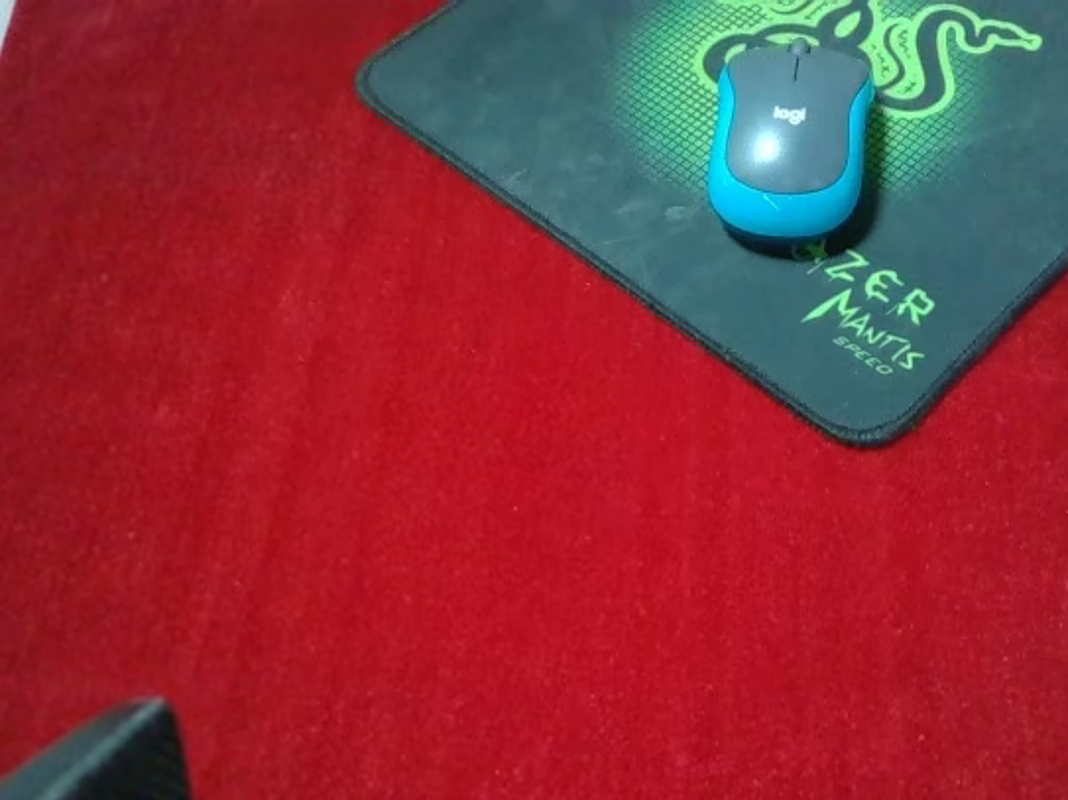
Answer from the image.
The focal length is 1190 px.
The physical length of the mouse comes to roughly 0.08 meters.
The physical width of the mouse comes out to 0.05 meters.
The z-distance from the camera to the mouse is 0.42 meters.
